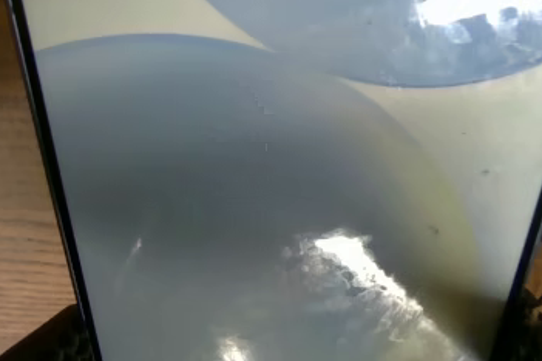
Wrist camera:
- end effector tip to the phone located at <308, 59> distance (centimetres): 5
